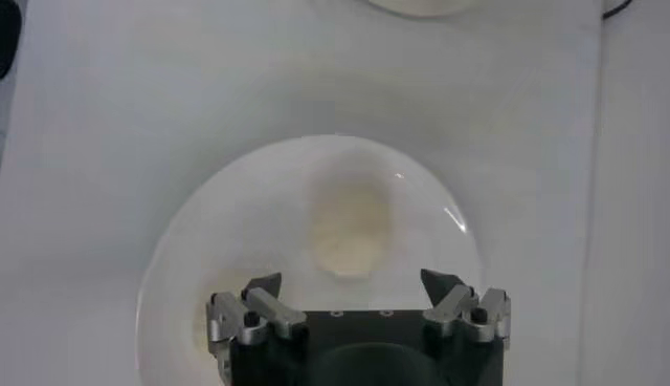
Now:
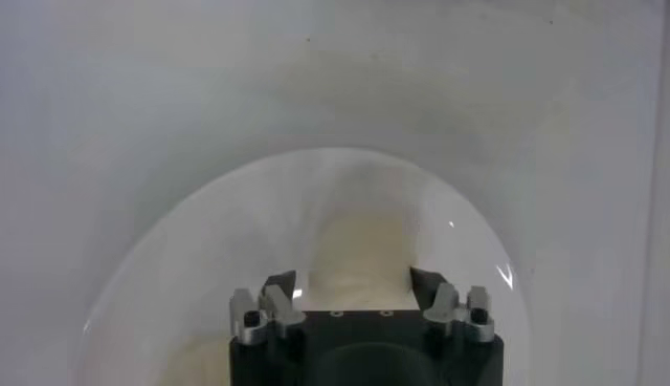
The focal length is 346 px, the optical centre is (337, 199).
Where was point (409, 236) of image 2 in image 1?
[389, 204]
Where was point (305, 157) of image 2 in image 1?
[309, 140]
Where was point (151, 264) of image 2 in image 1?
[195, 215]
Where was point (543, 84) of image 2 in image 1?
[497, 89]
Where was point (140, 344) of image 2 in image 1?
[185, 276]
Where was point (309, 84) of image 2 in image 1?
[312, 86]
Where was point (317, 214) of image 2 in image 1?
[318, 184]
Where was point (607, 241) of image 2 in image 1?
[551, 217]
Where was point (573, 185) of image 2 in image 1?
[522, 170]
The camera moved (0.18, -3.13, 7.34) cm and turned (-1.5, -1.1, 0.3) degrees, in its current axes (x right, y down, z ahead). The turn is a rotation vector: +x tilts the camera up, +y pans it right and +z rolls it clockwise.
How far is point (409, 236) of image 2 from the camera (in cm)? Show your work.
Match in image 1: (389, 204)
Lens distortion: small
Corrected for the turn = (389, 204) rotated by (1.5, 1.1, -0.3) degrees = (396, 195)
Parallax in y = 195 − 236 = -41 px
Pixels from centre = 195 − 199 = -4 px
Depth = (focal length × move down − pixels from centre × move ahead) ÷ parallax = (346 × (-3.13) − (-4) × 7.34) ÷ (-41) = (-1082.98 − (-29.36)) ÷ (-41) = -1053.62 ÷ (-41) = 25.7 cm
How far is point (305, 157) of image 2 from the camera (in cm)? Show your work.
Match in image 1: (309, 140)
Lens distortion: small
Corrected for the turn = (309, 140) rotated by (1.5, 1.1, -0.3) degrees = (315, 131)
Parallax in y = 131 − 157 = -26 px
Pixels from centre = 131 − 199 = -68 px
Depth = (focal length × move down − pixels from centre × move ahead) ÷ parallax = (346 × (-3.13) − (-68) × 7.34) ÷ (-26) = (-1082.98 − (-499.12)) ÷ (-26) = -583.86 ÷ (-26) = 22.5 cm
